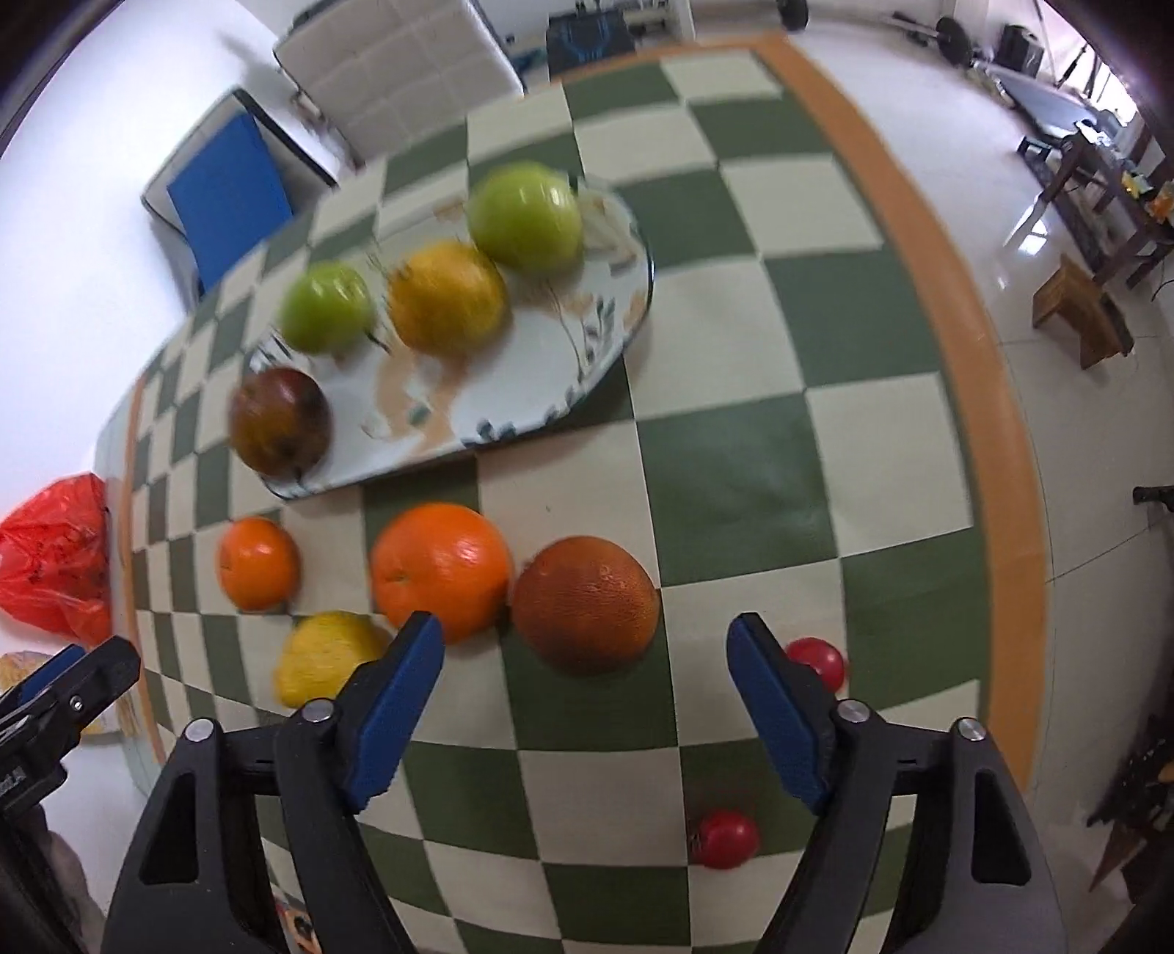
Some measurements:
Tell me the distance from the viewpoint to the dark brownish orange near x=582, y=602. Close to 15.1 centimetres.
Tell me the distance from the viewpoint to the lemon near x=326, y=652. Close to 17.8 centimetres.
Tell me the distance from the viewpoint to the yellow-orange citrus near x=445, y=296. Close to 17.9 centimetres.
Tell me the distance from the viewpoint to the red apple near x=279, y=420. Close to 20.0 centimetres.
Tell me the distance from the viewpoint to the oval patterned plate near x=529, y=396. Close to 20.4 centimetres.
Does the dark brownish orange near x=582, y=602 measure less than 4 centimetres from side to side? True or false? false
